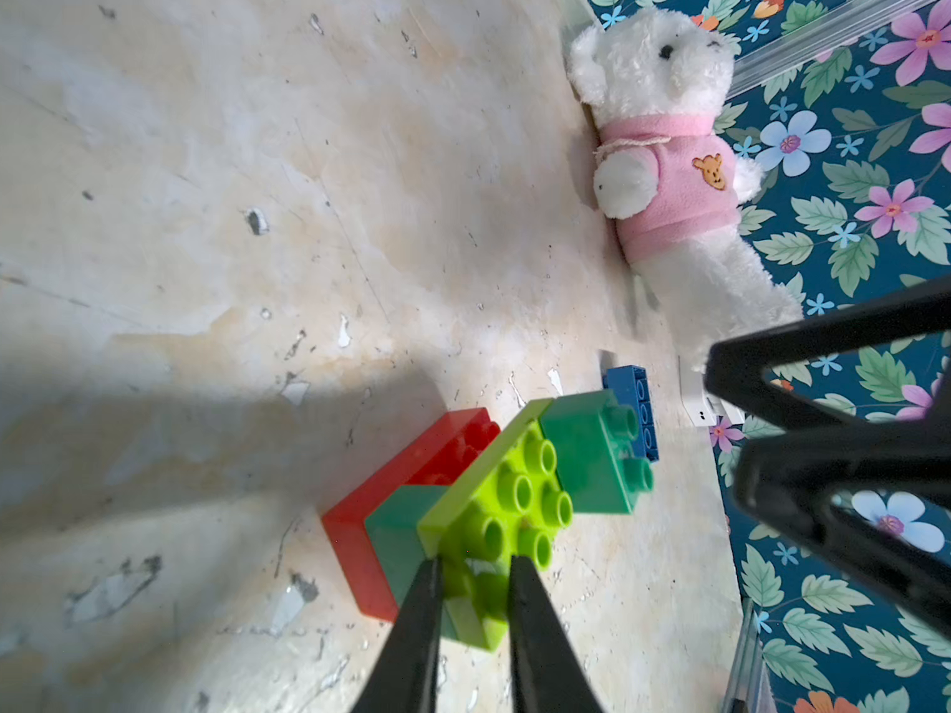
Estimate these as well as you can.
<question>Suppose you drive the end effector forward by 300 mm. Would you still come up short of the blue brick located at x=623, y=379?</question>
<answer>no</answer>
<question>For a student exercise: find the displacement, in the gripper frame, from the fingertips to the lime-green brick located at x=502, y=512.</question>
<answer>right by 5 mm, up by 13 mm, forward by 6 mm</answer>
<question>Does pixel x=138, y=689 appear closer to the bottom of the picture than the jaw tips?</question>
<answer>yes</answer>
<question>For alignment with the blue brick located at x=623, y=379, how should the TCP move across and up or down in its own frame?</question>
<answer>right by 94 mm, down by 57 mm</answer>
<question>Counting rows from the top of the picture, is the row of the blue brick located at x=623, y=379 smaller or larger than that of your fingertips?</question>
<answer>smaller</answer>
